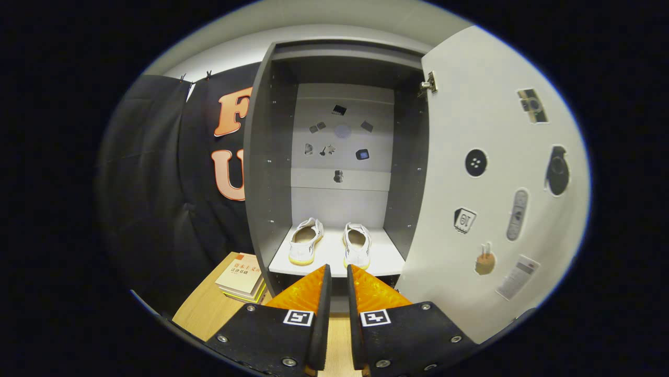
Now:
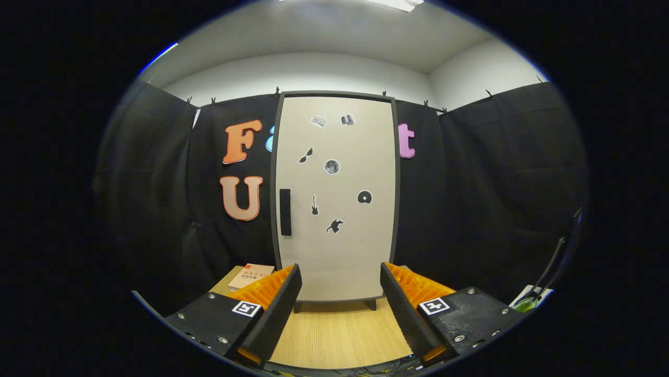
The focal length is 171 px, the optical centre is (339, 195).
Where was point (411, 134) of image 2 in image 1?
hidden
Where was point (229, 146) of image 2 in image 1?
[222, 117]
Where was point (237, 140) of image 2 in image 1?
[230, 109]
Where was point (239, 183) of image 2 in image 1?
[231, 157]
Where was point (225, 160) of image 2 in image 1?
[216, 132]
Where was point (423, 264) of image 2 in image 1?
hidden
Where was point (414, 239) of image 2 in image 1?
hidden
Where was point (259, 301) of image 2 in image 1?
on the gripper
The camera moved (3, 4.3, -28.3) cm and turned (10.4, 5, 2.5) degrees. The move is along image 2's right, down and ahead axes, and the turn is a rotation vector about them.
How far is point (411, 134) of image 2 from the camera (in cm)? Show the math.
Same point in image 1: hidden, so can't triangulate
Depth: about 111.4 cm
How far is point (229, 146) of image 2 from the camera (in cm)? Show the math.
Same point in image 1: (222, 117)
Lens distortion: too large to triangulate
Depth: about 90.8 cm
